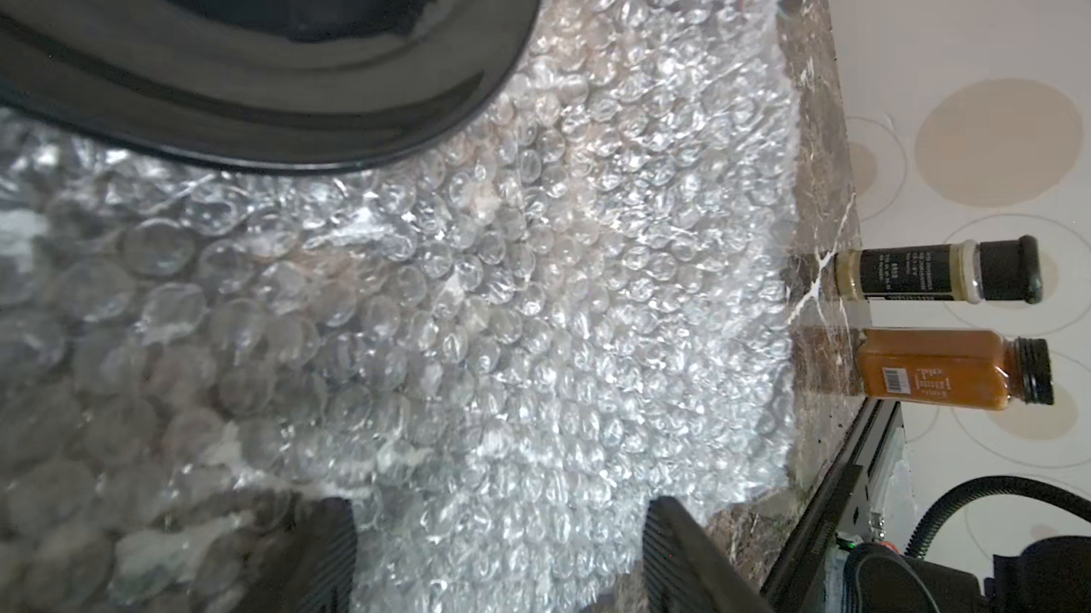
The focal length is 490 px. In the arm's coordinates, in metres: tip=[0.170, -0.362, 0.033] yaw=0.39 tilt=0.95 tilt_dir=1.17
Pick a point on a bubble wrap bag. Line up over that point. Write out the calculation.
Bubble wrap bag: pixel (113, 343)
Going straight down, the gripper lands at: (423, 495)
Offset right in the picture ~ -0.059 m
Offset up in the picture ~ 0.034 m
Picture right, in the arm's axes = (cos(yaw), sin(yaw)) = (cos(0.39), sin(0.39)) = (0.925, 0.380)
Picture up, in the arm's axes = (-sin(yaw), cos(yaw)) = (-0.380, 0.925)
Move = offset right * picture right + offset up * picture up = -0.059 * (0.925, 0.380) + 0.034 * (-0.380, 0.925) = (-0.067, 0.009) m
Goal = tip + move = (0.170, -0.362) + (-0.067, 0.009) = (0.103, -0.353) m
Distance to move = sqrt((-0.067)**2 + 0.009**2) = 0.068 m
Lined up already (within 0.02 m)? 0.068 >= 0.02, so no
